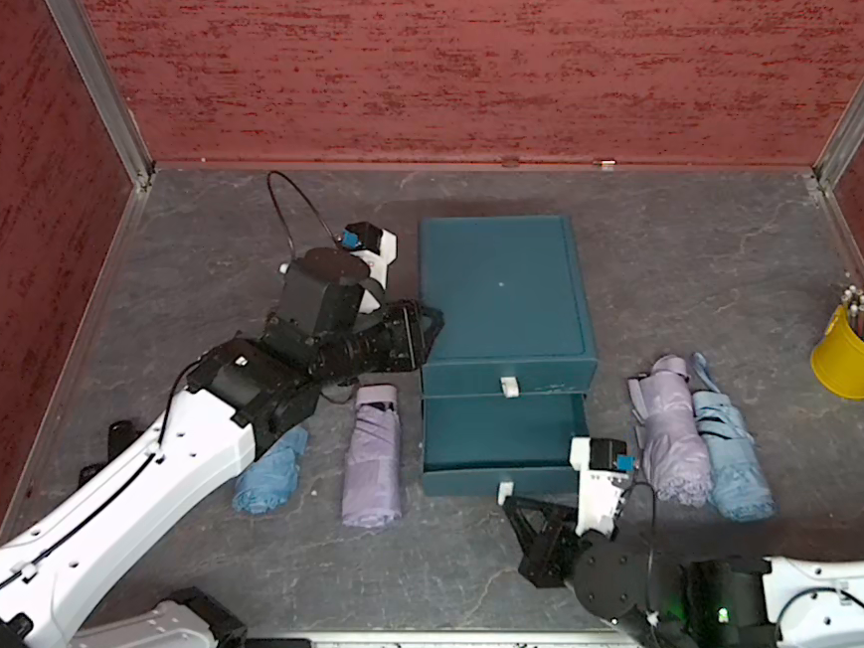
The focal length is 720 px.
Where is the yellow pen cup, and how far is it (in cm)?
(851, 366), 92.1 cm
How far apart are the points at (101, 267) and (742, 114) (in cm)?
107.1
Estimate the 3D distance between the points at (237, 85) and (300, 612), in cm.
75.8
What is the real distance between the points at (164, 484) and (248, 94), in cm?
79.7
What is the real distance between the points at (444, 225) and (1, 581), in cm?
55.4
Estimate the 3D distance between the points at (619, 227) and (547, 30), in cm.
33.2
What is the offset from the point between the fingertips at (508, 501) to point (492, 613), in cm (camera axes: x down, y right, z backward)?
14.1, -1.4, -4.3
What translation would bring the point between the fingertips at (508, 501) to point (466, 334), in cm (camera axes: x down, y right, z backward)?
-17.5, -4.4, -0.5
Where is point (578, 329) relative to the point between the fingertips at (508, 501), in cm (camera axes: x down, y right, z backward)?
-18.0, 7.6, -1.3
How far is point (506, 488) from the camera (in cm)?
77.2
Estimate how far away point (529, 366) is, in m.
0.77
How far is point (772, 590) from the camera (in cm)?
55.9
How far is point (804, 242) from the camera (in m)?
1.15
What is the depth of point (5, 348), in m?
0.90
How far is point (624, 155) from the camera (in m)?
1.26
